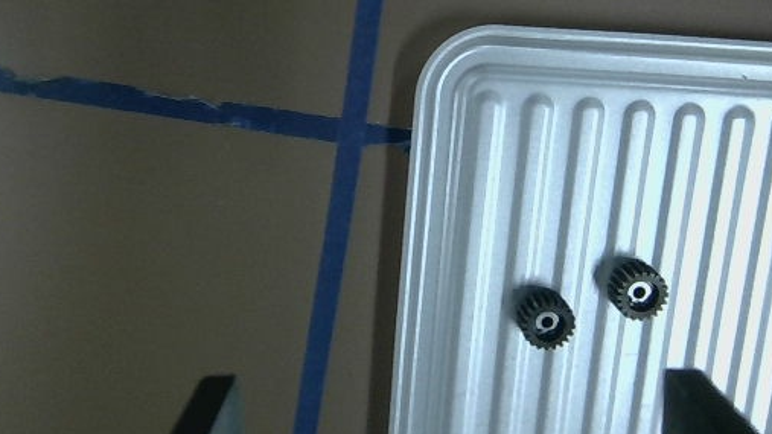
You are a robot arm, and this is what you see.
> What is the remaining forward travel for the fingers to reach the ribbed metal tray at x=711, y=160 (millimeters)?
Approx. 128 mm.
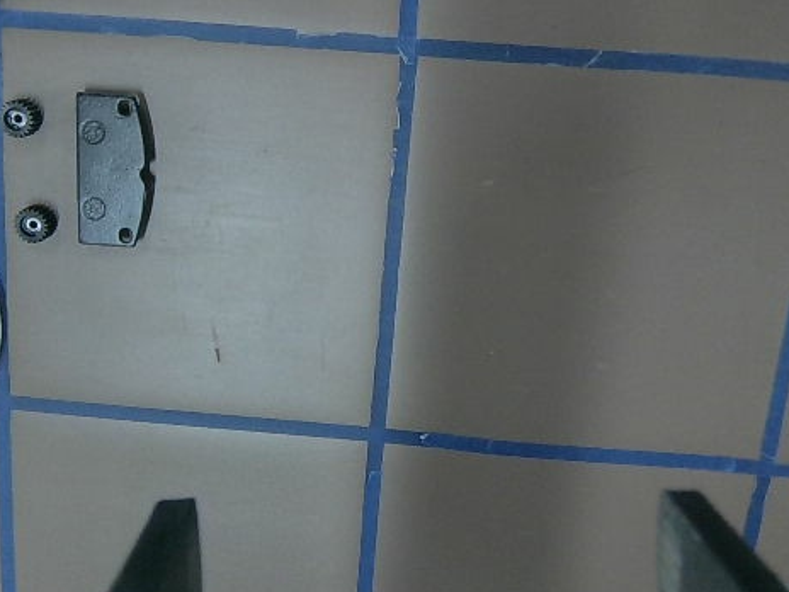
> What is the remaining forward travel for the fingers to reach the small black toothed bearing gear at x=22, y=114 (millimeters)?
Approx. 305 mm.
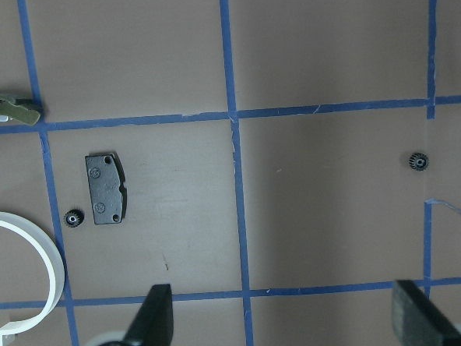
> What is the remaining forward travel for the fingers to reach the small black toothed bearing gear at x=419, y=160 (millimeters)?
Approx. 294 mm.
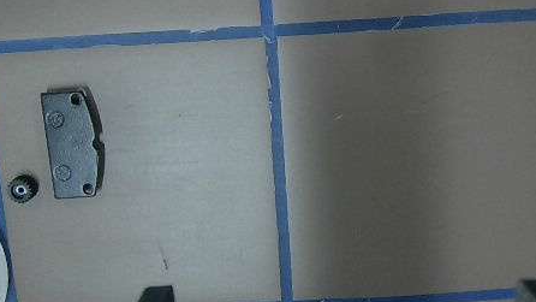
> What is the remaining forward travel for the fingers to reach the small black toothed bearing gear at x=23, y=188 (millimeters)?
Approx. 297 mm.
